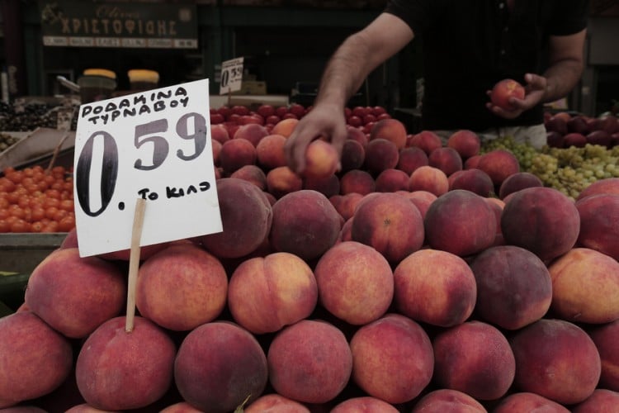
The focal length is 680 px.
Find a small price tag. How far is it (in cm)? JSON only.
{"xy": [144, 168], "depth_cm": 56.1}
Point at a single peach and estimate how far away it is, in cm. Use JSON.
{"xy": [555, 361], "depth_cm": 55.0}
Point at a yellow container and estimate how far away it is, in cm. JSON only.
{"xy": [96, 84], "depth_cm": 217.0}
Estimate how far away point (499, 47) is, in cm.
122.2
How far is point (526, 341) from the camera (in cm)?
56.8
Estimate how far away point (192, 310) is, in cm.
53.7
